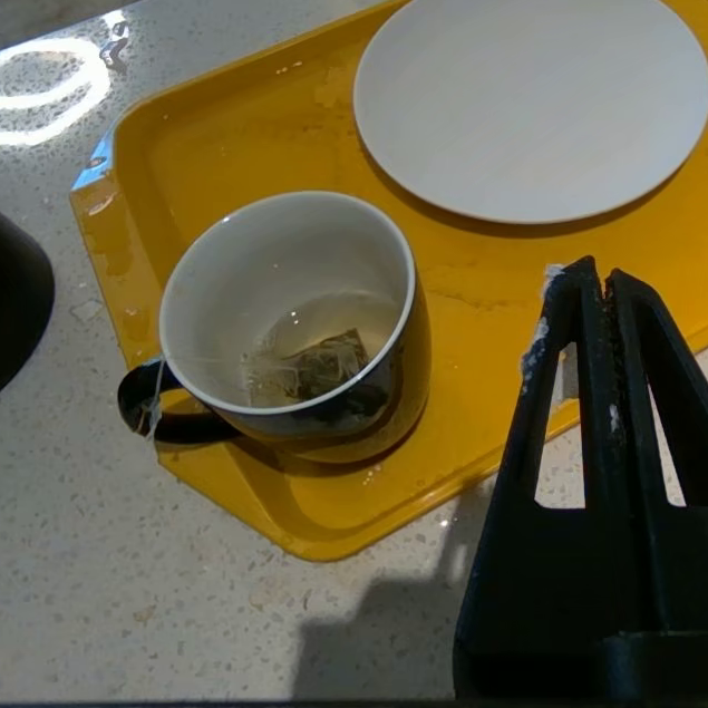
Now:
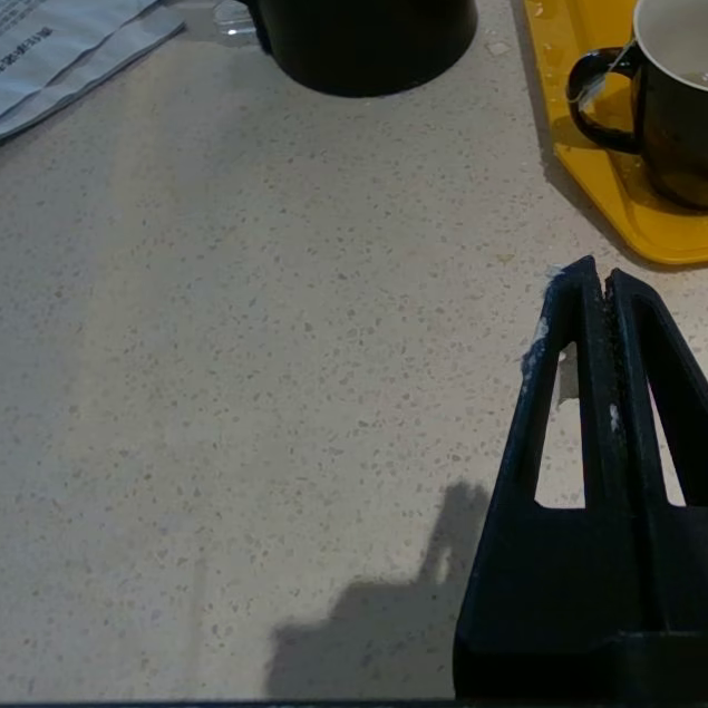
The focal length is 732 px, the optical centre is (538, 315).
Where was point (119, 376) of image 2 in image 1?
out of view
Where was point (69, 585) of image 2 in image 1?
out of view
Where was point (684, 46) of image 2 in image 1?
[273, 290]
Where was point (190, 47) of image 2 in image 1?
out of view
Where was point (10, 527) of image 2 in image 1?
out of view
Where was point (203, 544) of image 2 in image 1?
out of view
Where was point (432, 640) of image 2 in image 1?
out of view
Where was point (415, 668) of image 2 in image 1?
out of view
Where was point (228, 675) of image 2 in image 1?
out of view
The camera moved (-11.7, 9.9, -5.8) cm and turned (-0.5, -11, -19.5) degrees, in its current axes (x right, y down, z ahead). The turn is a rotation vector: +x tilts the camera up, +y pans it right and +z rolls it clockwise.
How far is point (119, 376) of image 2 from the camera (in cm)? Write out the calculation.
Match in image 1: out of view, so can't triangulate
Depth by eye ≈ 34.9 cm
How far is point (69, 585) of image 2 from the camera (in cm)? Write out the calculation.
Match in image 1: out of view, so can't triangulate
Depth by eye ≈ 30.2 cm
